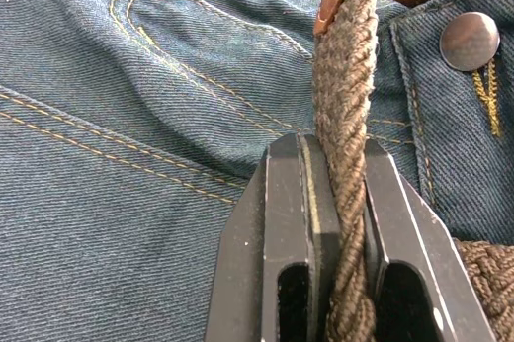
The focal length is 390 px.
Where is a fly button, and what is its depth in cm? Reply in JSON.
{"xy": [469, 42], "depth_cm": 11.1}
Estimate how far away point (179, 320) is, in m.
0.107
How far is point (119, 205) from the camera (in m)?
0.123
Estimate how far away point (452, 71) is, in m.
0.114
